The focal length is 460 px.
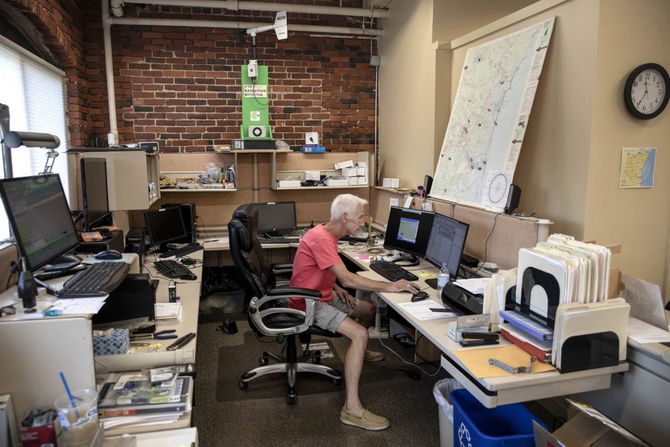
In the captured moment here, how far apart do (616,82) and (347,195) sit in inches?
64.5

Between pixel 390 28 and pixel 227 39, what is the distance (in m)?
1.76

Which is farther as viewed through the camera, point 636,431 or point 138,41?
point 138,41

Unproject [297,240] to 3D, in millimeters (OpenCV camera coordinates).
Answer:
(-365, 161, 4477)

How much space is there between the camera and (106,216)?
3.12 metres

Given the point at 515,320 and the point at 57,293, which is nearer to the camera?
the point at 57,293

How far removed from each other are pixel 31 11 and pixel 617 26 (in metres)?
3.63

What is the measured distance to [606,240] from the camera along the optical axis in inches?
105

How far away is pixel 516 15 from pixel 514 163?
1.03m

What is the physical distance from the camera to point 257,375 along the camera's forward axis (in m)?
3.03

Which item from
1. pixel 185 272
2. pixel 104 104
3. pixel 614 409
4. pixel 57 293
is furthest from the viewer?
pixel 104 104

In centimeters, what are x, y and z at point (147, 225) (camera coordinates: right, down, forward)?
(-159, 2, 393)

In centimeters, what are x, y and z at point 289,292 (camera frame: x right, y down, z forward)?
(-27, 40, 269)

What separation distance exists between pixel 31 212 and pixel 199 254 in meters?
2.19

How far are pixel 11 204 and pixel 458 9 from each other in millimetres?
3653

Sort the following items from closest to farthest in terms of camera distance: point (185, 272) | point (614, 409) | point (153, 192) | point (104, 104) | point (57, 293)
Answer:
point (57, 293)
point (614, 409)
point (185, 272)
point (153, 192)
point (104, 104)

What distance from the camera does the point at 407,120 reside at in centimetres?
464

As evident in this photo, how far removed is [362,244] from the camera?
4.17 metres

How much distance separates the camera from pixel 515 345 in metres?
1.97

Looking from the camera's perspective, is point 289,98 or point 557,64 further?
point 289,98

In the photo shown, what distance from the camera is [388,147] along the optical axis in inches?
205

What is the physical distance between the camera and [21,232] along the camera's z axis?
5.59 feet

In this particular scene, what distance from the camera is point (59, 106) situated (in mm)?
4027
